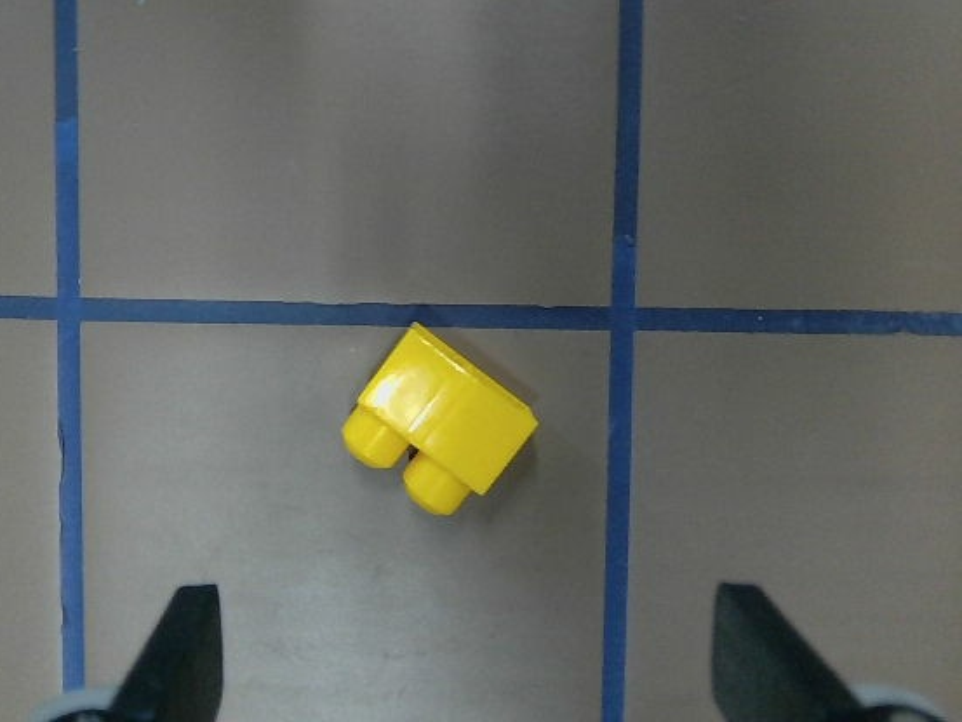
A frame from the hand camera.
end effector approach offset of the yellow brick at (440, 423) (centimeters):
15.9
